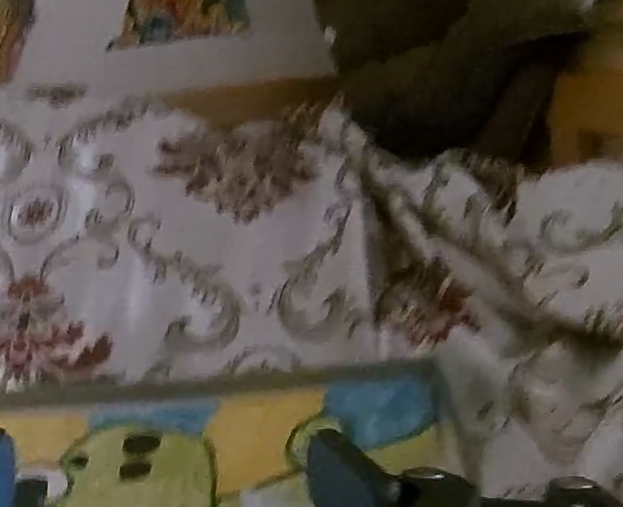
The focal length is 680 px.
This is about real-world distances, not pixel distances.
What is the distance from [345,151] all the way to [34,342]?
418mm

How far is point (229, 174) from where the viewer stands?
65.5 cm

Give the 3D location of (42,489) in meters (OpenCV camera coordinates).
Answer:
(-0.156, 0.142, 0.365)

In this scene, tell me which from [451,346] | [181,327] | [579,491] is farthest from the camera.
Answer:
[181,327]

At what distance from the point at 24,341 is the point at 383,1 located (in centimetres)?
54.8

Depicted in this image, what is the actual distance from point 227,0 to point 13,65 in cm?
36.9

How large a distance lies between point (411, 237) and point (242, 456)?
0.276m

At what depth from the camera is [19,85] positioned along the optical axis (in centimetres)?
100.9

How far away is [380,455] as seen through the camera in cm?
36.6

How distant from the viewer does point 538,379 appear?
0.371 m

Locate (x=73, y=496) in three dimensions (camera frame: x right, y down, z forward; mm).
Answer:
(-133, 141, 356)

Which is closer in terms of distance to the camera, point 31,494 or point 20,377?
point 31,494

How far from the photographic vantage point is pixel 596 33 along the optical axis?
581 mm

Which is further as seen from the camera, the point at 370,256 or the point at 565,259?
the point at 370,256

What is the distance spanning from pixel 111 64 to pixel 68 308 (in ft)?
2.069

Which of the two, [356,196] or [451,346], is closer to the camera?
[451,346]

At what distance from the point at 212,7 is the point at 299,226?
1.972 feet

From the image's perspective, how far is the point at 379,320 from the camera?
0.490 metres

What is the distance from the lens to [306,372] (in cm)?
42.6

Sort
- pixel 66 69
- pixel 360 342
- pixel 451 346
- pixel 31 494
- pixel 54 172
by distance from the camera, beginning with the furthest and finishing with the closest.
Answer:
1. pixel 66 69
2. pixel 54 172
3. pixel 360 342
4. pixel 451 346
5. pixel 31 494

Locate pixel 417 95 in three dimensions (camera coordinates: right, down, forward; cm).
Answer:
(12.3, -17.6, 75.0)

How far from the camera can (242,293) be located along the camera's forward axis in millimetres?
555

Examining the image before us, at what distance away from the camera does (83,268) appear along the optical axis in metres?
0.566
